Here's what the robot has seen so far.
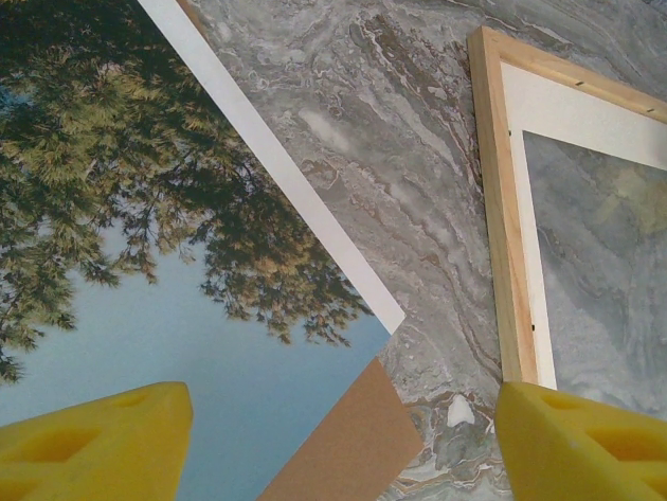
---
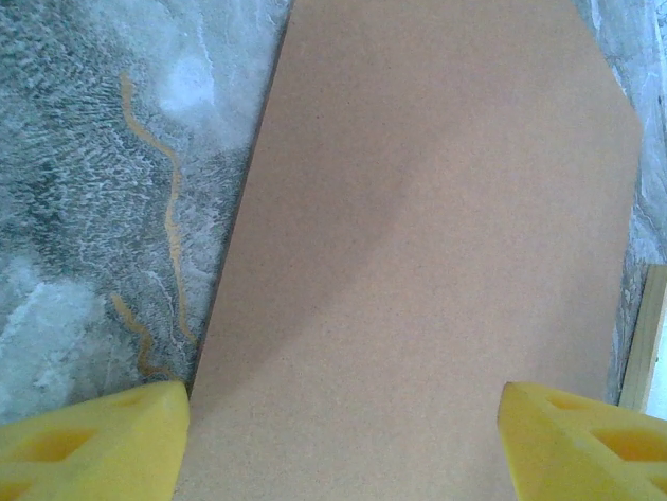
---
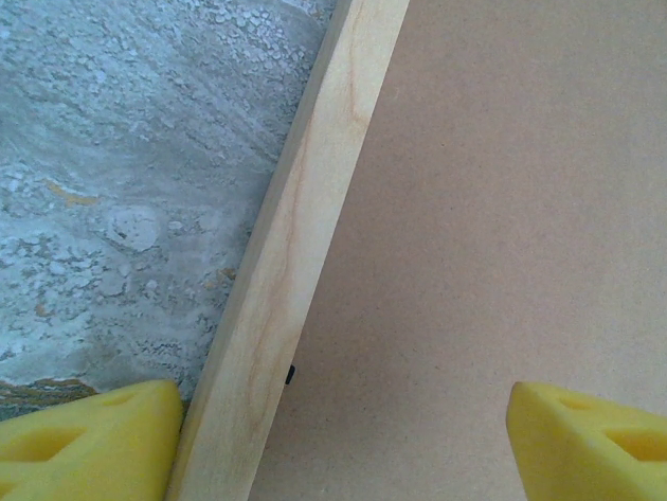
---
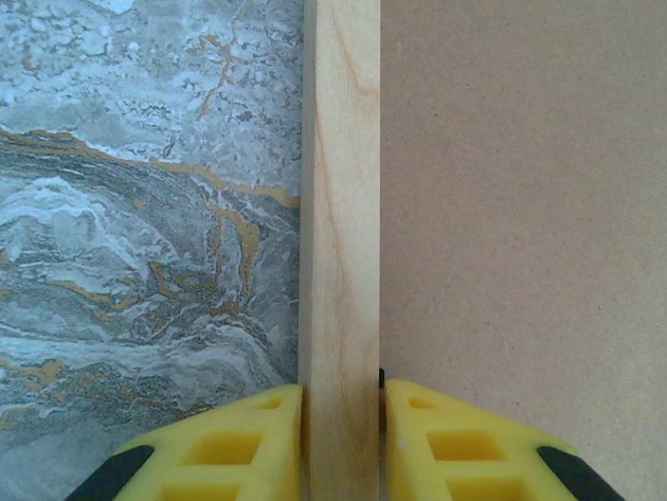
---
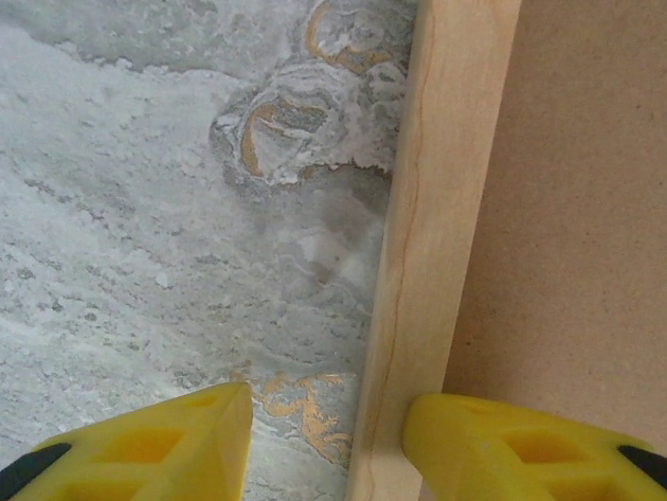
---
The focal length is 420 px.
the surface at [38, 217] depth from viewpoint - 94 mm
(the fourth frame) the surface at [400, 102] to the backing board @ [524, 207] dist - 47 mm
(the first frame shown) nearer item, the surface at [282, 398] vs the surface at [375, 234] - the surface at [282, 398]
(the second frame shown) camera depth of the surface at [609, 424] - 69 mm
